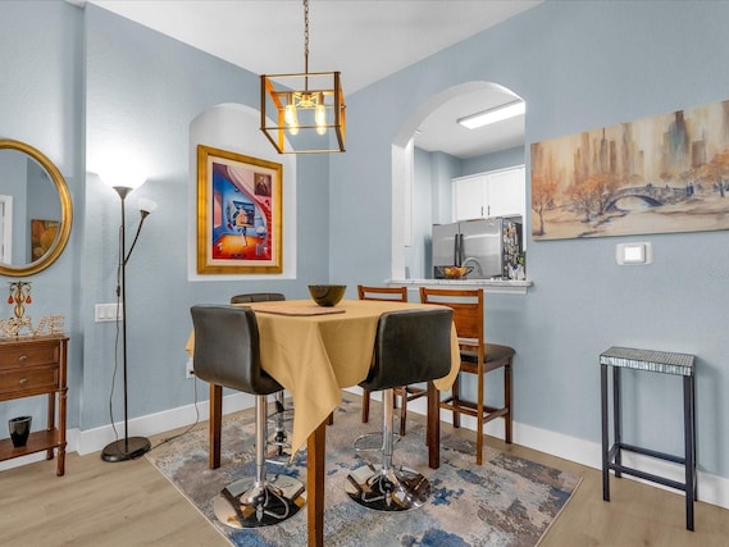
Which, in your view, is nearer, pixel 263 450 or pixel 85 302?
pixel 263 450

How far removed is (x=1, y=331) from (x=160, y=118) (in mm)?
1707

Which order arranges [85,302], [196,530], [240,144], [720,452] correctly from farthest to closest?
1. [240,144]
2. [85,302]
3. [720,452]
4. [196,530]

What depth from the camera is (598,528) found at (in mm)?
1780

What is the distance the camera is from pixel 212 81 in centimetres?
316

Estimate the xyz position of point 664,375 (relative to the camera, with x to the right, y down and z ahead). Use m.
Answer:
(1.57, 0.54, 2.16)

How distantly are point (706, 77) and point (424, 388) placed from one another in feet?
8.24

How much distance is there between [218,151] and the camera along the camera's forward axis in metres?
3.26

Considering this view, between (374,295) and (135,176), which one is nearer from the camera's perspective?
(135,176)

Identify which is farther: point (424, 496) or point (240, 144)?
point (240, 144)

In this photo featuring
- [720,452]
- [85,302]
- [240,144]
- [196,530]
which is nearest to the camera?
[196,530]

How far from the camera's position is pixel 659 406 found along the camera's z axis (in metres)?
2.18

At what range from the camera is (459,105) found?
4.24 metres

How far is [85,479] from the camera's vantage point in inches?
83.1

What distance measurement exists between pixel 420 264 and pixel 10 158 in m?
4.68

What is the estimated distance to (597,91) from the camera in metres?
2.37

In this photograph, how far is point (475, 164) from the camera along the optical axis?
6149 mm

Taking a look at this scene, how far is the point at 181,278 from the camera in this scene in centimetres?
297

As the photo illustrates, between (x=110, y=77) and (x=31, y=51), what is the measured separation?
1.38 ft

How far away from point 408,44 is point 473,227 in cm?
268

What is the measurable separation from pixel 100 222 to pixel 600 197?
10.2ft

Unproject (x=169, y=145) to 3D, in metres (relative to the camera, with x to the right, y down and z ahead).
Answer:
(-1.45, -0.95, 2.89)

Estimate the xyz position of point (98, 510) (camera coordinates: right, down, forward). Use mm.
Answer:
(-1269, 1128, 1829)
